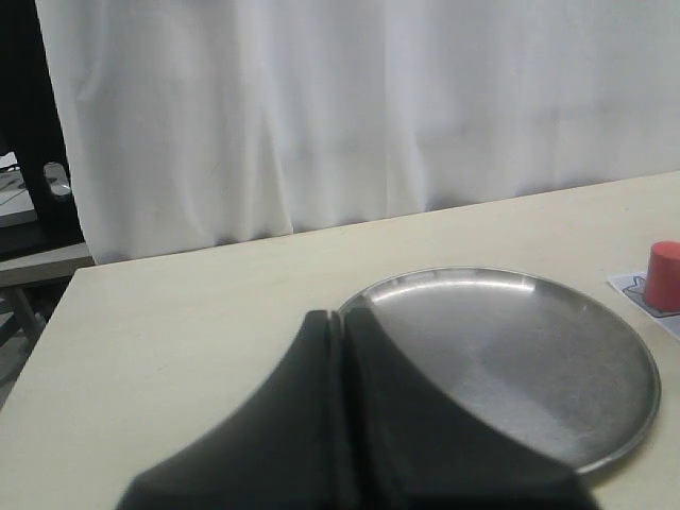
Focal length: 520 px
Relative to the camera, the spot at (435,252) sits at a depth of 0.616 m.
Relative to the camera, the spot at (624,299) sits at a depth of 0.497 m.
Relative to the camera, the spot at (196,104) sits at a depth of 0.606 m.
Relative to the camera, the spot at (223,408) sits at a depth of 0.406 m.
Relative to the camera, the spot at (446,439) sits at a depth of 0.066 m.
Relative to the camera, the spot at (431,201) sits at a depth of 0.736 m.
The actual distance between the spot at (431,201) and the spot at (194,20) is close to 0.380 m.
